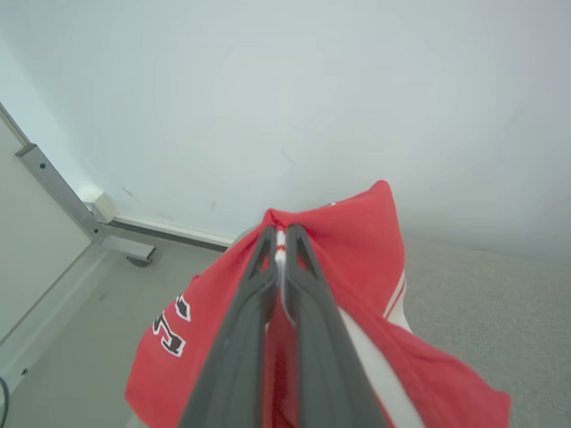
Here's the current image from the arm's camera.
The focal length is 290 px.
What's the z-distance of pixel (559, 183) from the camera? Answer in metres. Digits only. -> 0.420
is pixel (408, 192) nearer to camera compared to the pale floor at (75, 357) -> yes
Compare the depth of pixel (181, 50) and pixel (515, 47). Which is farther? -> pixel (181, 50)
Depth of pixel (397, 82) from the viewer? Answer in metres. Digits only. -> 0.396
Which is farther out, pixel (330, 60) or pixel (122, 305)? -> pixel (122, 305)
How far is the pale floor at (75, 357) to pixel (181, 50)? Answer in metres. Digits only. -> 0.720
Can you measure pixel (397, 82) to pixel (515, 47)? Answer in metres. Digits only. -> 0.133
